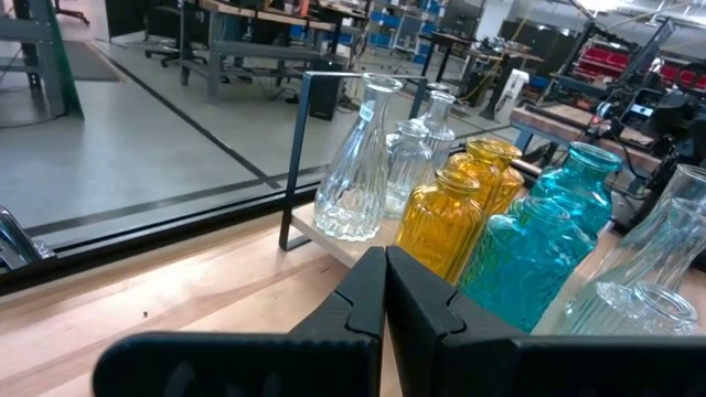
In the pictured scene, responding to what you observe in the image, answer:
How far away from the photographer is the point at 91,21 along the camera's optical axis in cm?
424.3

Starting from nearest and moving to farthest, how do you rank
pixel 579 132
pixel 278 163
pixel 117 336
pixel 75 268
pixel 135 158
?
pixel 117 336 → pixel 75 268 → pixel 579 132 → pixel 135 158 → pixel 278 163

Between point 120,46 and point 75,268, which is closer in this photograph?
point 75,268

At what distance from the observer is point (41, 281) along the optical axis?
10.64 inches

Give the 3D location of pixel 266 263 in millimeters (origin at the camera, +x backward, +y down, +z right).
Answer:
(-353, 61, -88)

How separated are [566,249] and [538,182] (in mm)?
126

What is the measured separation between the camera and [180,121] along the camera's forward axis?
2.714m

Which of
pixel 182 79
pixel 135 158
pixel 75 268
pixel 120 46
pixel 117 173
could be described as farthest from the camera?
pixel 120 46

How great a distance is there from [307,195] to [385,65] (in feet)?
14.099

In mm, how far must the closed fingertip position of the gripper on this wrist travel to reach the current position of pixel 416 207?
174

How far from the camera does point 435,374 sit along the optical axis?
2.42 inches

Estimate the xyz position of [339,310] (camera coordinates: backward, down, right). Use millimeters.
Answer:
(-66, 20, -3)

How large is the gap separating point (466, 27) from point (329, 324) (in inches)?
192.49

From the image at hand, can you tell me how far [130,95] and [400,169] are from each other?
3318 millimetres

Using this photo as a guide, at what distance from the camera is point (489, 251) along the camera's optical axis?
24.4cm

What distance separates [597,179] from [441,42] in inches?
176.53

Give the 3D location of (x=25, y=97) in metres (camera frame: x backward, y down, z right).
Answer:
(-2.427, -0.714, -2.259)

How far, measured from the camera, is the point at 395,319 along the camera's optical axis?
86mm

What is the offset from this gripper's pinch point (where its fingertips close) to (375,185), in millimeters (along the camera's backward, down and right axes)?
(-213, -33, 8)

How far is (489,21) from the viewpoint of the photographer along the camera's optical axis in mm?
4349

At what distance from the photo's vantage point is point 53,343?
0.236 m

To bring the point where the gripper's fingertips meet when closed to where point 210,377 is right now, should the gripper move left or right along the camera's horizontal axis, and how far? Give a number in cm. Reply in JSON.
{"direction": "left", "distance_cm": 2.4}

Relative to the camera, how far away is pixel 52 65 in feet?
7.123

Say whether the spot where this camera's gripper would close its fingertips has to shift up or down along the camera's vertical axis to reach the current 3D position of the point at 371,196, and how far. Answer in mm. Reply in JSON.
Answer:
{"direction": "up", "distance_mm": 23}

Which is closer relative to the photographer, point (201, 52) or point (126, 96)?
point (126, 96)

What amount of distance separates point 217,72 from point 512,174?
3405mm

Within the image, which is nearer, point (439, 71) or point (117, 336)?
point (117, 336)
